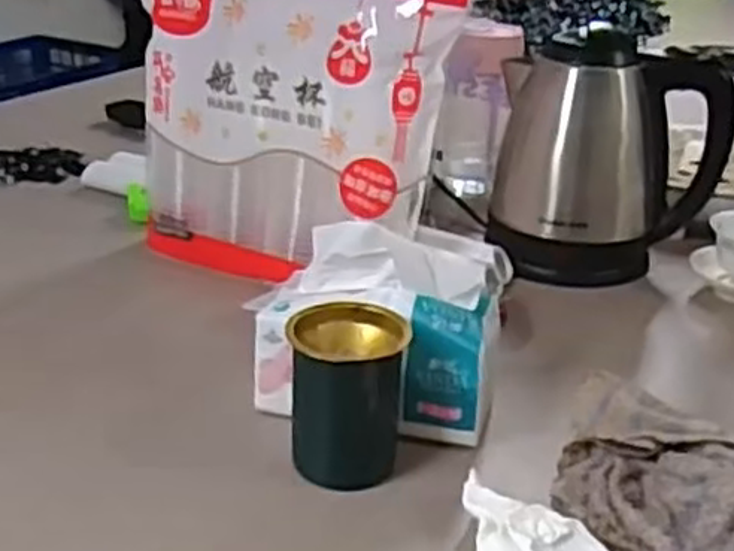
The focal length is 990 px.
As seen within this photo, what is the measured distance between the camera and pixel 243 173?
908 millimetres

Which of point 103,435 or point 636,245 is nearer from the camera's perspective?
point 103,435

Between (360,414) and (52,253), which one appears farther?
(52,253)

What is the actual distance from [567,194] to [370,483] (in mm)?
398

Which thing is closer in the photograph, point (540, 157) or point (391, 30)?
point (391, 30)

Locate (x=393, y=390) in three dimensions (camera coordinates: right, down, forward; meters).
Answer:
(0.016, 0.073, 0.628)

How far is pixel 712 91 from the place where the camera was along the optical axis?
2.959 ft

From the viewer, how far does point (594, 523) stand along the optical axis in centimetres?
59.1

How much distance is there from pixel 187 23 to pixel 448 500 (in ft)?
1.587

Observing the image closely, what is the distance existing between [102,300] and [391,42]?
34.5 cm

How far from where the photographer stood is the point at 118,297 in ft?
2.932

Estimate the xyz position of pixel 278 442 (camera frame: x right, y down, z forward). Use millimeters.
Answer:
(-61, 114, 677)

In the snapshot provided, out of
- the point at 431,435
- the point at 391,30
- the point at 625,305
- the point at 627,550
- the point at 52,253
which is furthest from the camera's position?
the point at 52,253

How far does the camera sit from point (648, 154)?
0.918m

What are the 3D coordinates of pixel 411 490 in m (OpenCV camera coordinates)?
(0.028, 0.139, 0.640)

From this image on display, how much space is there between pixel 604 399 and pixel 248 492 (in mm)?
239

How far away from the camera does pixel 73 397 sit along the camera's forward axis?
0.744 metres

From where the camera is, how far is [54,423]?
711 millimetres

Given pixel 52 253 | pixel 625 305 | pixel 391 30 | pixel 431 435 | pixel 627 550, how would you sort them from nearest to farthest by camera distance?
1. pixel 627 550
2. pixel 431 435
3. pixel 391 30
4. pixel 625 305
5. pixel 52 253

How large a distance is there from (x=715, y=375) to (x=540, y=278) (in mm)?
203

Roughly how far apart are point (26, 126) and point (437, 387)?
83.2cm

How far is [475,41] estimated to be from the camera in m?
1.088

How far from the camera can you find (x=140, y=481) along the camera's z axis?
64.3cm
